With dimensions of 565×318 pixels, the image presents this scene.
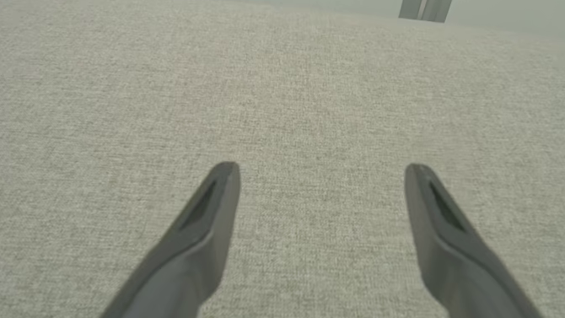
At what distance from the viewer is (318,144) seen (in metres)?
0.21

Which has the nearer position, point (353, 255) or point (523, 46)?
point (353, 255)

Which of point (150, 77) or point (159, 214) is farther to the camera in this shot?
point (150, 77)

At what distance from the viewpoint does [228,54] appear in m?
0.28

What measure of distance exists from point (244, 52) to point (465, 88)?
0.15 metres

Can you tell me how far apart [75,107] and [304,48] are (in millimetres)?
150

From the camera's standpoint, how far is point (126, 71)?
252 mm

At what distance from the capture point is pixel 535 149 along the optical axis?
216 millimetres

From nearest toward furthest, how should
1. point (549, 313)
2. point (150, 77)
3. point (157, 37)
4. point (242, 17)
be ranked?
point (549, 313) → point (150, 77) → point (157, 37) → point (242, 17)

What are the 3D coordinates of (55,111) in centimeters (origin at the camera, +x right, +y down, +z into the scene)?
(-11.9, -2.5, 22.1)

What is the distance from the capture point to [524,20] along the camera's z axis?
64.7 cm

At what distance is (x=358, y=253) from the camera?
165 millimetres

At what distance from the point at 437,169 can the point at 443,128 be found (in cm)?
3.7

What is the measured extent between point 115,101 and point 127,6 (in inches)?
5.79

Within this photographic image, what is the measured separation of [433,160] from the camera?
20.6 centimetres

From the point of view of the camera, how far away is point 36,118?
0.22 metres

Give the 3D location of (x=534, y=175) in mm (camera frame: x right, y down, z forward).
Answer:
(129, 8, 201)

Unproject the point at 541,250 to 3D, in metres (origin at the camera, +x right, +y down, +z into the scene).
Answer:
(0.111, 0.040, 0.168)

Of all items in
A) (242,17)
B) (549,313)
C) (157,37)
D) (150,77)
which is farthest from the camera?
(242,17)

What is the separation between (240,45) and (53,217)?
168 millimetres

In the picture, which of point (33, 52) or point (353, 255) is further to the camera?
point (33, 52)

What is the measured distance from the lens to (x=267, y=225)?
0.17m
